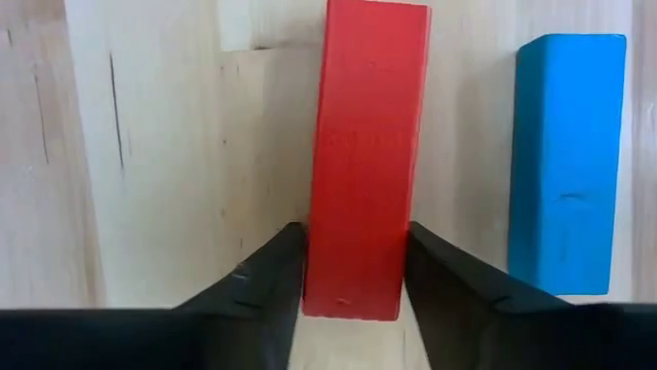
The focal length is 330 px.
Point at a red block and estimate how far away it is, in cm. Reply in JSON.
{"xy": [364, 154], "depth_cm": 8.3}
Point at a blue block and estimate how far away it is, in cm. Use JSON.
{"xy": [568, 159], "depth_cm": 8.2}
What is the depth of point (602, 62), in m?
0.080
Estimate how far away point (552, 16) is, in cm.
9.3
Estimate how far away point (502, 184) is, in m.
0.097
